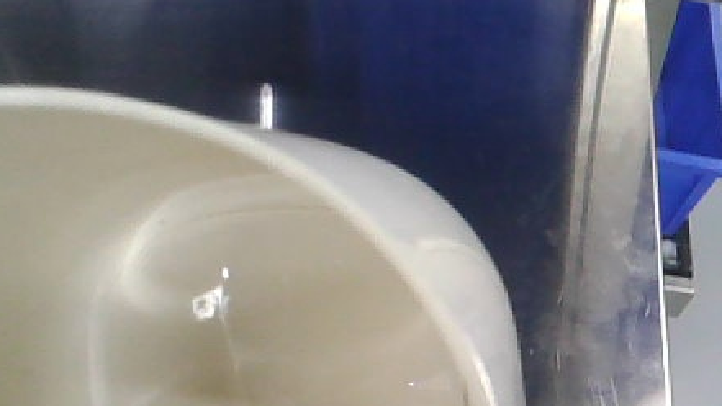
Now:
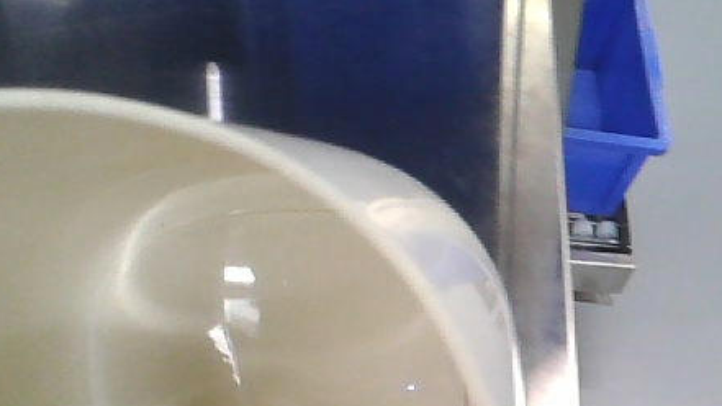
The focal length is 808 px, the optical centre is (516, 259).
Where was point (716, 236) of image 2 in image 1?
out of view
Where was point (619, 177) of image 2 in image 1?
[685, 198]
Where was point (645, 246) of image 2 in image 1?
[706, 268]
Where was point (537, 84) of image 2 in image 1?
[623, 119]
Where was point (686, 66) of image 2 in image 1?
out of view
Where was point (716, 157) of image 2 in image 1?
out of view
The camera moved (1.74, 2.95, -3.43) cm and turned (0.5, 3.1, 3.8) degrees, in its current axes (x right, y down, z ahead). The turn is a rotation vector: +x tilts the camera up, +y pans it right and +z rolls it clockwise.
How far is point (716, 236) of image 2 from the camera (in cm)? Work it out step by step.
In image 1: out of view, so can't triangulate
Depth by eye ≈ 136.4 cm
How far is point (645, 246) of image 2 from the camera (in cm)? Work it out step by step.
In image 1: (706, 268)
Lens distortion: small
With the camera's turn undone = (706, 268) rotated by (-0.5, -3.1, -3.8) degrees = (661, 264)
Parallax in y = 264 - 246 = 18 px
Pixels from centre = 264 - 259 = 5 px
Depth = (focal length × move down - pixels from centre × move ahead) / parallax = (808 × 2.95 - 5 × (-3.43)) / 18 = (2383.6 - (-17.15)) / 18 = 2400.75 / 18 = 133.4 cm
